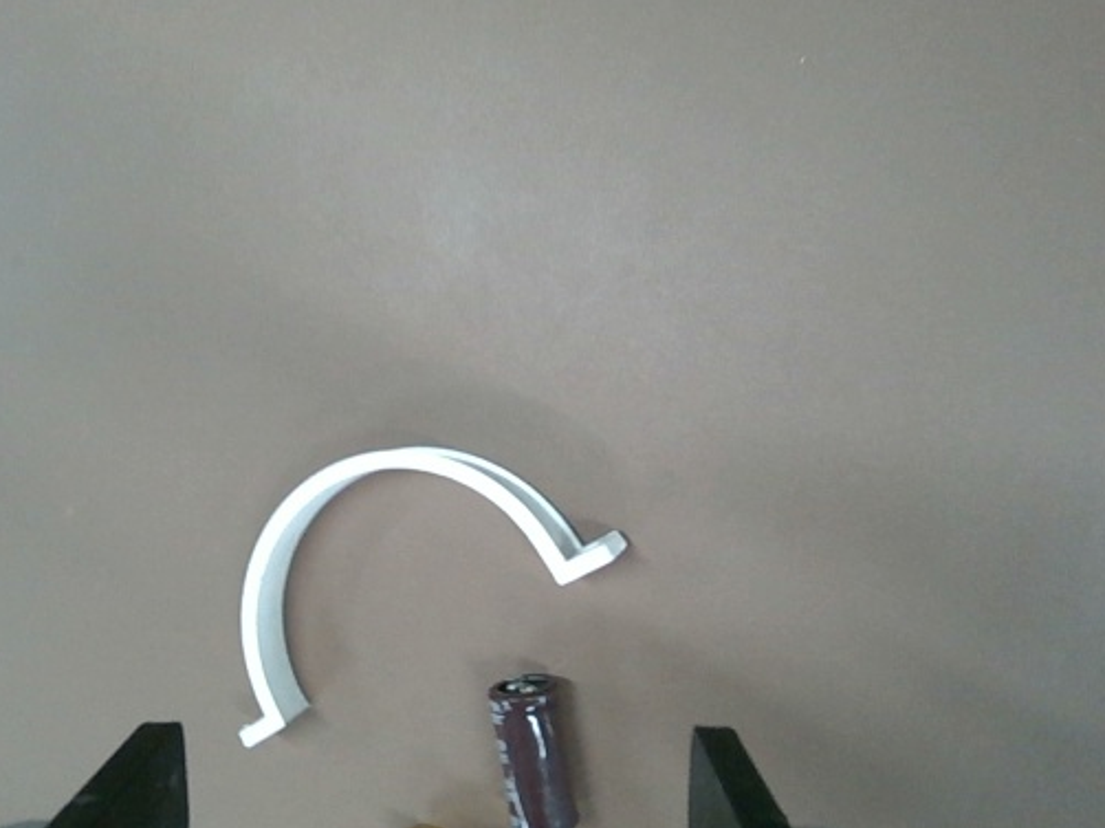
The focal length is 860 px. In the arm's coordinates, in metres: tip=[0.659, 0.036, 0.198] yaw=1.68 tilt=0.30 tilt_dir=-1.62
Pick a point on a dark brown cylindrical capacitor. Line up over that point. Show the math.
Dark brown cylindrical capacitor: pixel (524, 703)
Going straight down, the gripper lands at: (610, 575)
Offset right in the image ≈ -0.032 m
Offset up in the image ≈ -0.050 m
Image right, in the arm's axes = (cos(yaw), sin(yaw)) = (cos(1.68), sin(1.68)) = (-0.109, 0.994)
Image up, in the arm's axes = (-sin(yaw), cos(yaw)) = (-0.994, -0.109)
Move = offset right · image right + offset up · image up = -0.032 · (-0.109, 0.994) + (-0.050) · (-0.994, -0.109) = (0.053, -0.026) m
Target = tip + move = (0.659, 0.036) + (0.053, -0.026) = (0.712, 0.010) m
Length of the move = √(0.053² + (-0.026)²) = 0.059 m
Lined up to begin with (within 0.02 m)? 0.059 ≥ 0.02, so no
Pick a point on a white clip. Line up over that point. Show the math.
White clip: pixel (569, 560)
Going straight down, the gripper lands at: (610, 575)
Offset right in the image ≈ -0.012 m
Offset up in the image ≈ 0.010 m
Image right, in the arm's axes = (cos(yaw), sin(yaw)) = (cos(1.68), sin(1.68)) = (-0.109, 0.994)
Image up, in the arm's axes = (-sin(yaw), cos(yaw)) = (-0.994, -0.109)
Move = offset right · image right + offset up · image up = -0.012 · (-0.109, 0.994) + 0.010 · (-0.994, -0.109) = (-0.009, -0.013) m
Target = tip + move = (0.659, 0.036) + (-0.009, -0.013) = (0.650, 0.023) m
Length of the move = √((-0.009)² + (-0.013)²) = 0.016 m
Lined up to begin with (within 0.02 m)? 0.016 < 0.02, so yes
